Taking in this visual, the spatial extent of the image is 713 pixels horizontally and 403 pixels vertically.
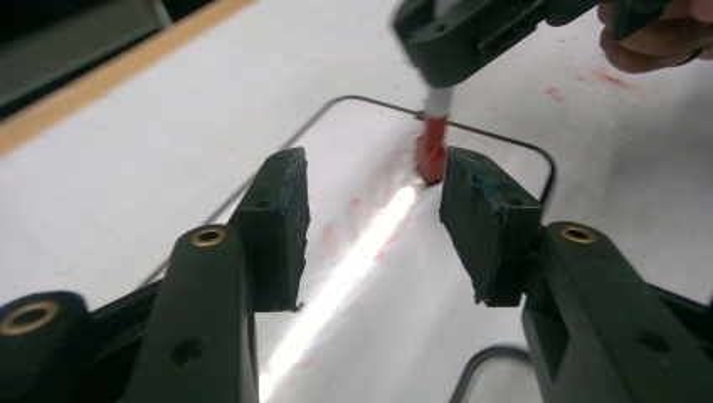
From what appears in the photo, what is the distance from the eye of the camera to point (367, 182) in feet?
0.716

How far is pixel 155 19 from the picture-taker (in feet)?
4.989

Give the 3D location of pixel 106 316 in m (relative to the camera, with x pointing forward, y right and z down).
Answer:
(0.066, -0.045, 0.021)

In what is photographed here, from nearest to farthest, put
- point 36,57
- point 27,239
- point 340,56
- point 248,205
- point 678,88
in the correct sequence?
point 248,205, point 27,239, point 678,88, point 340,56, point 36,57

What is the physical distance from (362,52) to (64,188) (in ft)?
0.829

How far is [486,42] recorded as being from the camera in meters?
0.112

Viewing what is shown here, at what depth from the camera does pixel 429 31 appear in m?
0.114

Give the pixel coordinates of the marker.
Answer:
(434, 133)

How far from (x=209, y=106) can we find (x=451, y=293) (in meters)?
0.239

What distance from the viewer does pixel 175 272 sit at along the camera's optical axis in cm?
6.8

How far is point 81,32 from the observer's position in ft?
4.384

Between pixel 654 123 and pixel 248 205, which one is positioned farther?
pixel 654 123

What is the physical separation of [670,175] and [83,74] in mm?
1759

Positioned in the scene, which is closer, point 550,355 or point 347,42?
point 550,355

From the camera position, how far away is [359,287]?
0.175m

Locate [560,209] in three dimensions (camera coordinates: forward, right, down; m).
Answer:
(0.194, 0.111, 0.004)

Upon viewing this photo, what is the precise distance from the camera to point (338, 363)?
0.154 metres

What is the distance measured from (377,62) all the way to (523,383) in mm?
256
